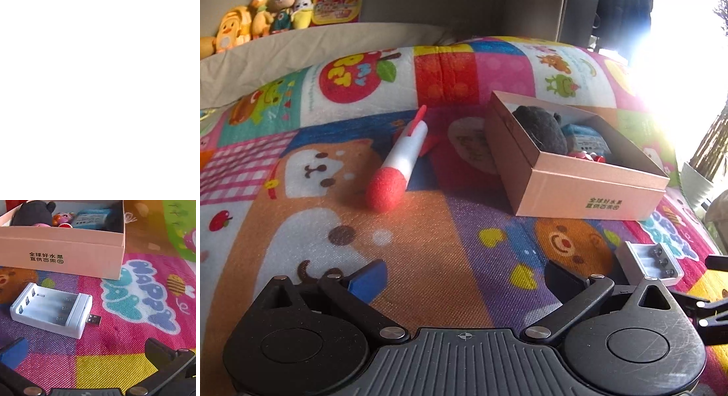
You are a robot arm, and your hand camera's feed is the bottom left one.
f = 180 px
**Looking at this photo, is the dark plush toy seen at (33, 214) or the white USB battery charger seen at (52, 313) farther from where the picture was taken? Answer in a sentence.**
Between the white USB battery charger seen at (52, 313) and the dark plush toy seen at (33, 214), the one that lies farther from the camera is the dark plush toy.

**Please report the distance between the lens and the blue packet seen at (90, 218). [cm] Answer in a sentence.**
The estimated depth of the blue packet seen at (90, 218) from the camera is 29.8 centimeters.

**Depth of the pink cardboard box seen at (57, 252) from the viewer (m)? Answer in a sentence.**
The estimated depth of the pink cardboard box seen at (57, 252) from the camera is 0.227 meters.

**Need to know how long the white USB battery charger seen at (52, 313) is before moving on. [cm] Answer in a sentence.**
The length of the white USB battery charger seen at (52, 313) is about 9.1 centimeters.

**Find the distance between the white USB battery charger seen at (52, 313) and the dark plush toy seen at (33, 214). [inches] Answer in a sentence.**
A straight line from the white USB battery charger seen at (52, 313) to the dark plush toy seen at (33, 214) would be 7.1 inches long.

